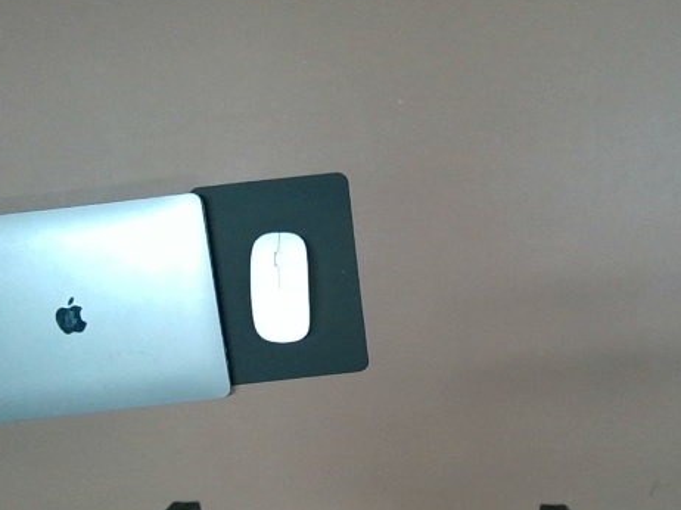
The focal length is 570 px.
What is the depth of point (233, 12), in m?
0.556
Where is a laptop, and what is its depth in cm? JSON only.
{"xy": [68, 310], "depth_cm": 57.5}
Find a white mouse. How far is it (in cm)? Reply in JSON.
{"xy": [277, 255], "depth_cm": 57.3}
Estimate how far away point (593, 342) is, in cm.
61.8
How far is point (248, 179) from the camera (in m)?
0.579
